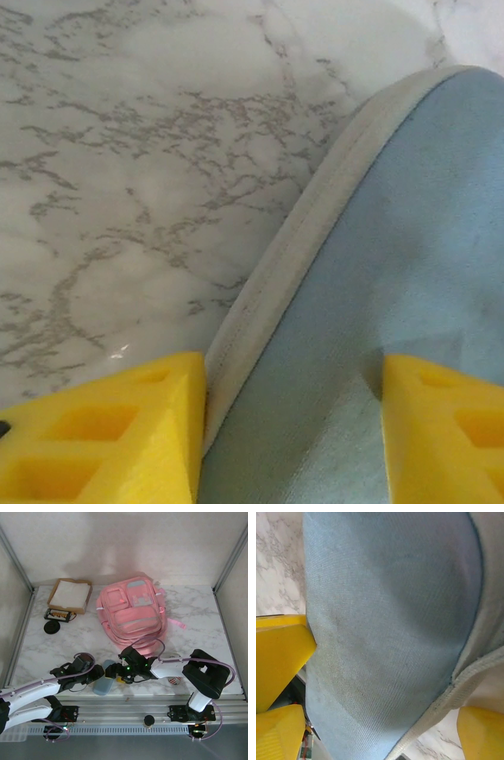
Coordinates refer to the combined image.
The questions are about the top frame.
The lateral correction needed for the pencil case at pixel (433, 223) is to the right.
